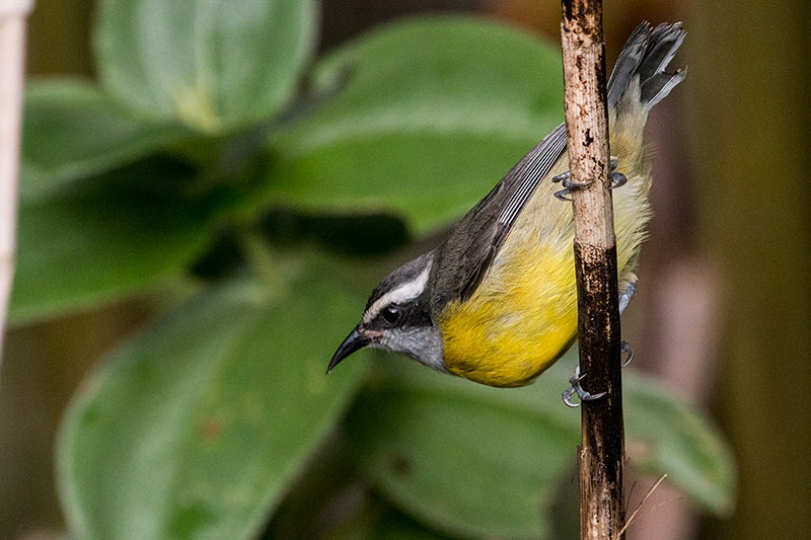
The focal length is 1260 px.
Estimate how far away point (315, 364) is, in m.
0.345
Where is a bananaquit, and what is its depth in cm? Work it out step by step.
Pixel: (522, 247)
Edge pixels: (422, 363), (683, 31)
Size in the image = √((683 - 422)² + (363 - 31)²) = 422 px
Actual size ≈ 9.0 cm
Distance from the camera = focal length × actual size / size in the image = 1260 × 9.0 / 422 = 26.9 cm
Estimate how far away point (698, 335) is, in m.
0.449
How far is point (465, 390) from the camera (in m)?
0.371
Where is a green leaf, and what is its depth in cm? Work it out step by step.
Pixel: (513, 447)
Edge pixels: (352, 441), (729, 453)
Size in the image = √((729 - 352)² + (453 - 441)²) = 377 px
Actual size ≈ 11.0 cm
Distance from the camera = focal length × actual size / size in the image = 1260 × 11.0 / 377 = 36.8 cm
